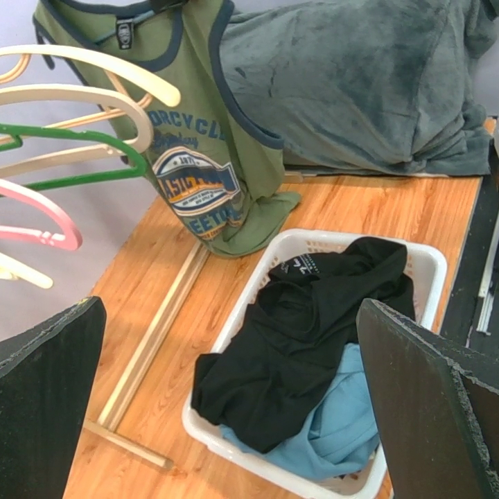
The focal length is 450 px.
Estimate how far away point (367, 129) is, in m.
0.786
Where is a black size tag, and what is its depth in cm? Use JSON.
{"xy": [123, 23], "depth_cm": 60.5}
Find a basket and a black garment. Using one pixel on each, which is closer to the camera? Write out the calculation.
Basket: pixel (299, 241), depth ≈ 70.8 cm
Black garment: pixel (262, 382), depth ≈ 55.6 cm
Depths: 55.6 < 70.8
Closer to the camera: black garment
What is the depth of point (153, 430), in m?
0.719
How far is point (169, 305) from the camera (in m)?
0.845
